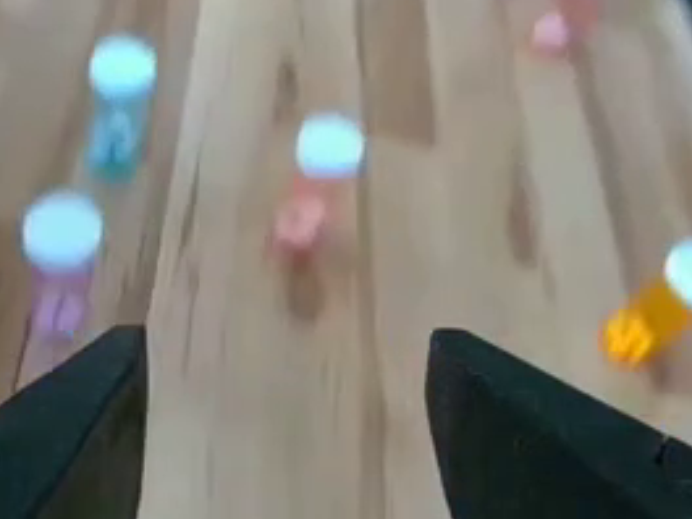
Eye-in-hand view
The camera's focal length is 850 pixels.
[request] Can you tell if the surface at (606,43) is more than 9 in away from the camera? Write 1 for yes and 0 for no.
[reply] 1
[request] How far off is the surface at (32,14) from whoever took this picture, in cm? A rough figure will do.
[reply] About 41 cm from the camera.
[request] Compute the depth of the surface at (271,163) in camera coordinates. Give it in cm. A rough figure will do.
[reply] It's about 40 cm away.
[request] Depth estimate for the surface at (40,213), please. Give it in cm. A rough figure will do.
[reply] I'd say 28 cm.
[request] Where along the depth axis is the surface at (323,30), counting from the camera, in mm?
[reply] Somewhere near 471 mm.
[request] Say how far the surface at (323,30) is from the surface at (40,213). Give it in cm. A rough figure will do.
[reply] 24 cm or so.
